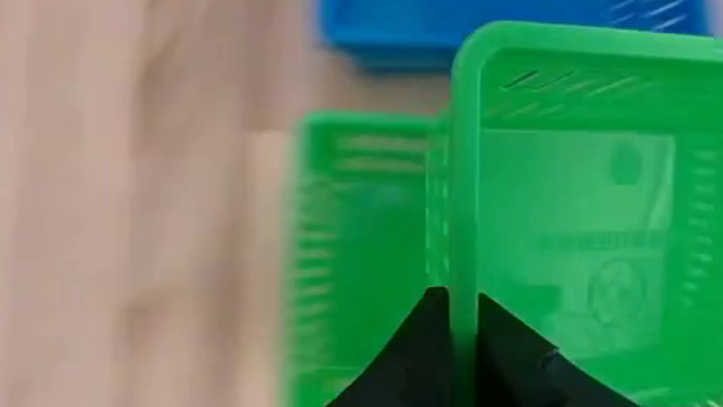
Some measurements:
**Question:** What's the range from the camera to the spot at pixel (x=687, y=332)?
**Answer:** 167 millimeters

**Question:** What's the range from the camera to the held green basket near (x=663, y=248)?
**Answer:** 165 millimeters

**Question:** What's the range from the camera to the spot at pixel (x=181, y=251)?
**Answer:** 229 millimeters

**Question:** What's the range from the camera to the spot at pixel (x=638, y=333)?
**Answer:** 165 millimeters

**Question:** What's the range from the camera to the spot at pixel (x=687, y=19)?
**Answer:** 201 millimeters

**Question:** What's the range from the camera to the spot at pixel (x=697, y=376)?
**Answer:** 167 millimeters

